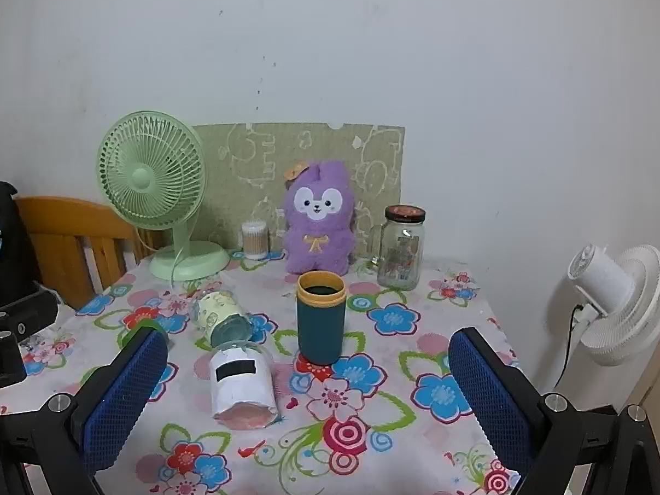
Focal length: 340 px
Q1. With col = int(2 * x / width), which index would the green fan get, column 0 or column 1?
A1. column 0

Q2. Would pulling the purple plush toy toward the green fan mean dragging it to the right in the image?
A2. no

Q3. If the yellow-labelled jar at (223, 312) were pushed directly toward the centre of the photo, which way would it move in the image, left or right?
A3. right

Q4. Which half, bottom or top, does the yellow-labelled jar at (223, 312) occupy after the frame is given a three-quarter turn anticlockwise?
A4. top

